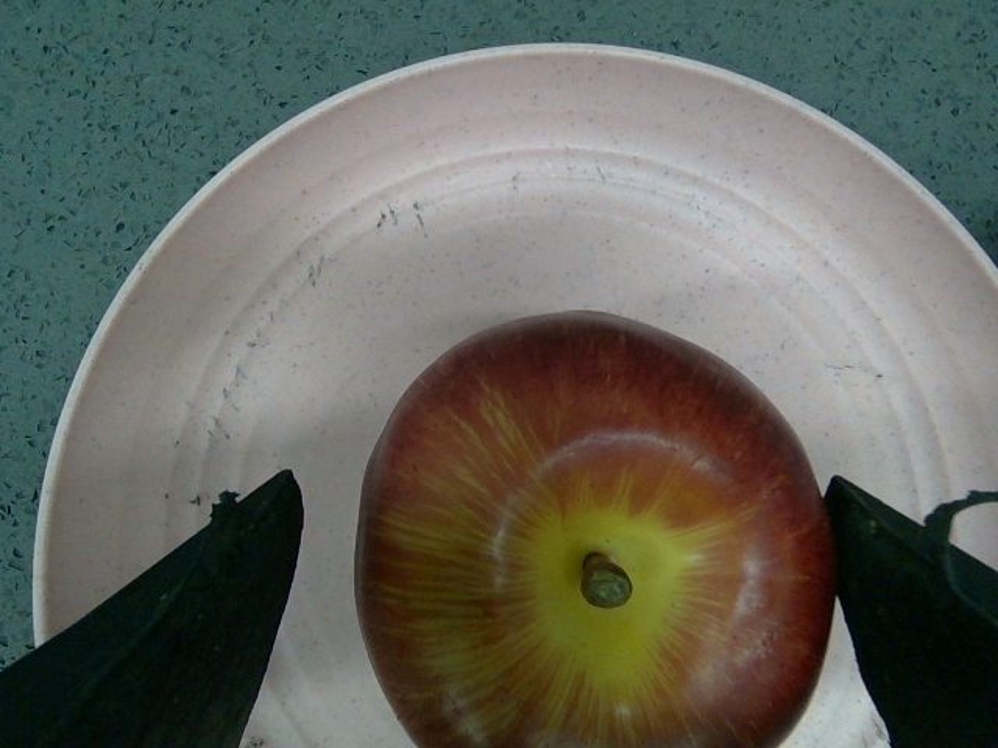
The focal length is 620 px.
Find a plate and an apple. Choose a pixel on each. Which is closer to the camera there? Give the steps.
Plate: at (465, 194), depth ≈ 16.1 cm
Apple: at (598, 557), depth ≈ 8.3 cm
Depths: 8.3 < 16.1
Closer to the camera: apple
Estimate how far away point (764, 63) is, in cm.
18.8
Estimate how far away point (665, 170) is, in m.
0.163
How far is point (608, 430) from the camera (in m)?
0.085
